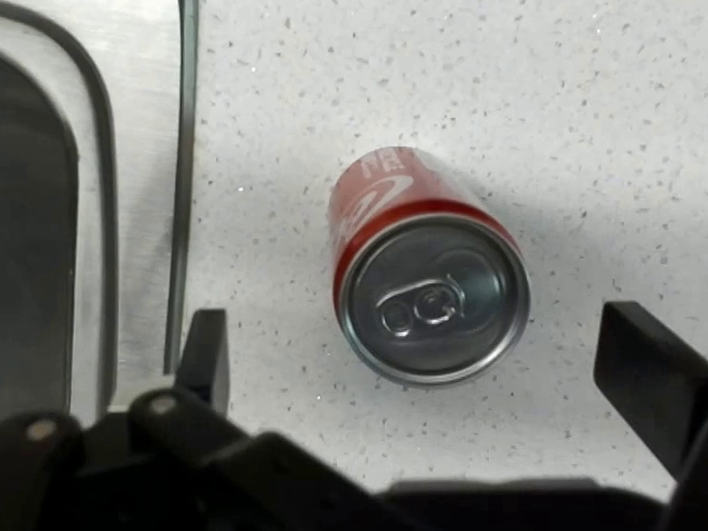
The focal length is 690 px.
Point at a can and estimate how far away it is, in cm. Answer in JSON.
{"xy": [429, 283], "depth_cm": 19.5}
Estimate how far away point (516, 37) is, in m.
0.269
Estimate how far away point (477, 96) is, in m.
0.277
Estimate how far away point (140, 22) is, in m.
0.271
